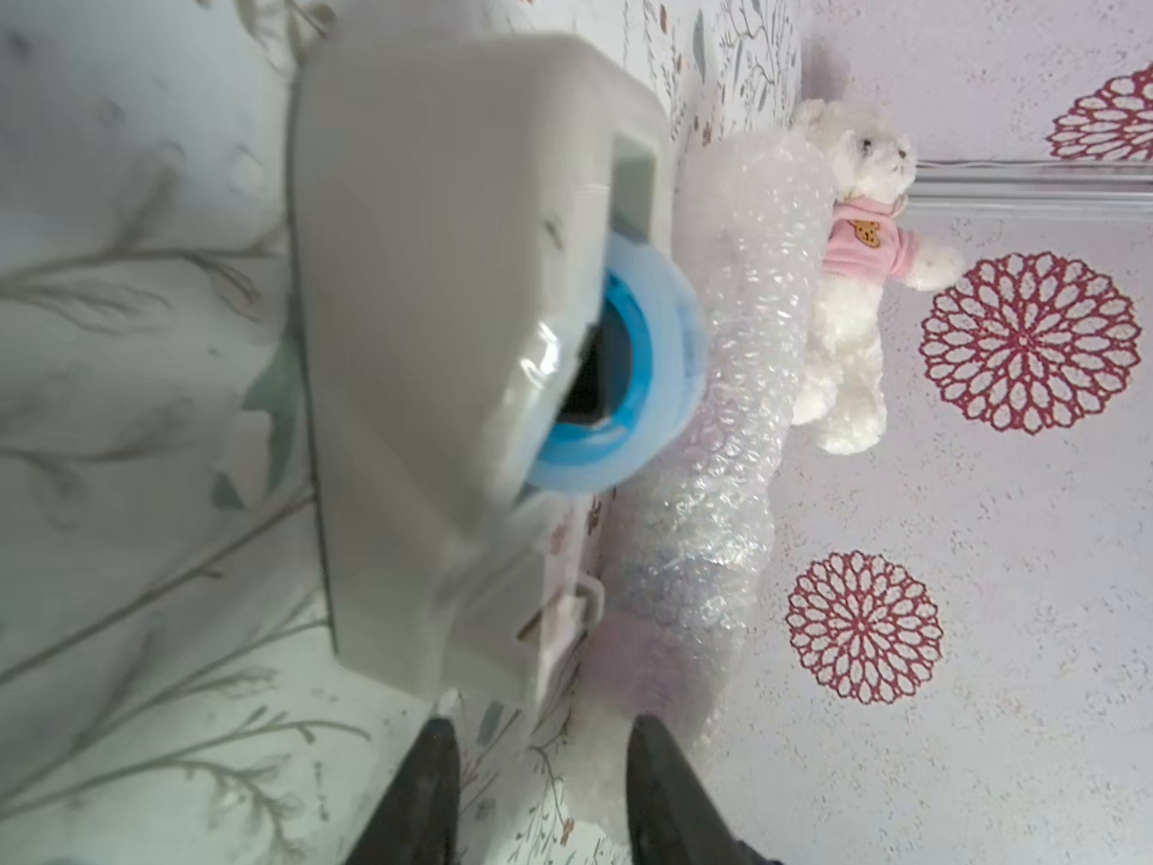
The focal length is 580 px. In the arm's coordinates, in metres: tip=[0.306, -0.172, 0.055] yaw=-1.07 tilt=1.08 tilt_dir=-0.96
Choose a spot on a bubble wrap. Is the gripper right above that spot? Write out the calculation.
Bubble wrap: pixel (687, 533)
Where the gripper would land: (389, 665)
Offset right in the picture ≈ 0.146 m
Offset up in the picture ≈ -0.047 m, ignoring height (the point only appears above the landing spot because of the viewpoint)
Picture right, in the arm's axes = (cos(yaw), sin(yaw)) = (cos(-1.07), sin(-1.07)) = (0.480, -0.877)
Picture up, in the arm's axes = (-sin(yaw), cos(yaw)) = (0.877, 0.480)
Move = offset right × picture right + offset up × picture up = 0.146 × (0.480, -0.877) + (-0.047) × (0.877, 0.480) = (0.029, -0.151) m
Goal = tip + move = (0.306, -0.172) + (0.029, -0.151) = (0.335, -0.323) m
Length of the move = √(0.029² + (-0.151)²) = 0.154 m
Lined up (within 0.02 m)? 0.154 ≥ 0.02, so no
